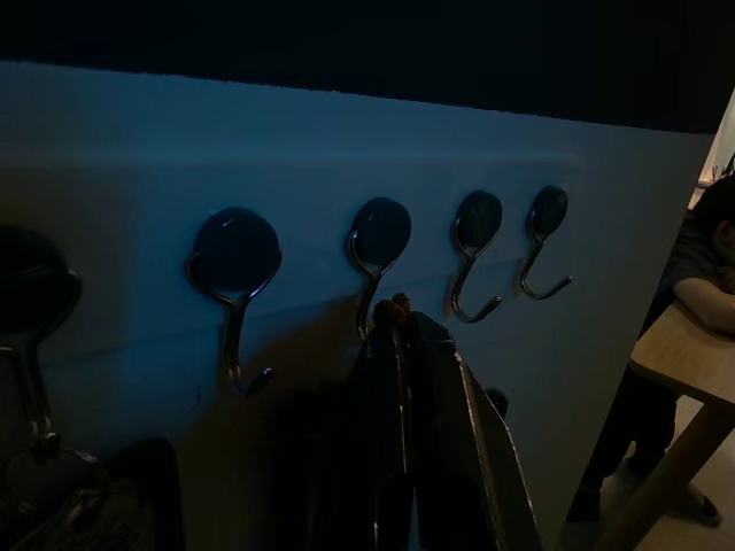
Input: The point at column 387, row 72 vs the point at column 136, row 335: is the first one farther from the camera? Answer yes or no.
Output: yes
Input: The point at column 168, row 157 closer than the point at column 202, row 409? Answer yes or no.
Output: yes
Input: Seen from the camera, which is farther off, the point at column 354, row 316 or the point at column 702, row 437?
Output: Comparing the point at column 702, row 437 and the point at column 354, row 316, the more distant object is the point at column 702, row 437.
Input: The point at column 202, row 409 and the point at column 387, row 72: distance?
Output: A string stretched from the point at column 202, row 409 to the point at column 387, row 72 would measure 8.8 cm.
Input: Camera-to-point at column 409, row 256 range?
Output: From the lens, the point at column 409, row 256 is about 13.5 cm away.
